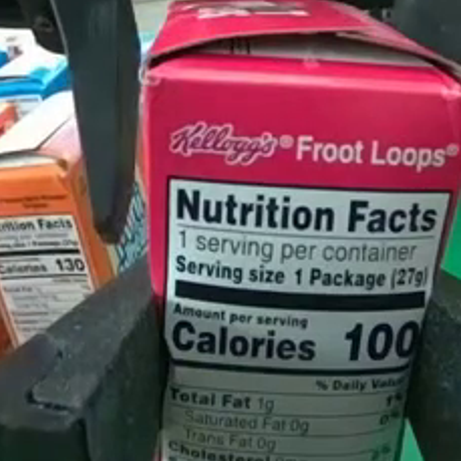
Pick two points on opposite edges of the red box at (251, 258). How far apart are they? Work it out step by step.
Actual size ~ 3.8 cm
Opposite edges: (149, 258), (439, 258)
Apparent size = 439 - 149 = 290 px
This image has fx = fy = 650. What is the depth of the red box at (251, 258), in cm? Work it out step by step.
Depth = focal length * actual size / apparent size = 650 * 3.8 / 290 = 8.5 cm
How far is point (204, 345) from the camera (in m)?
0.09
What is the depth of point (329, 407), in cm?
9.0
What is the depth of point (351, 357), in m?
0.09
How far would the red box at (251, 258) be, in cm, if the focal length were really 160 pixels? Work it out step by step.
Depth = focal length * actual size / apparent size = 160 * 3.8 / 290 = 2.1 cm
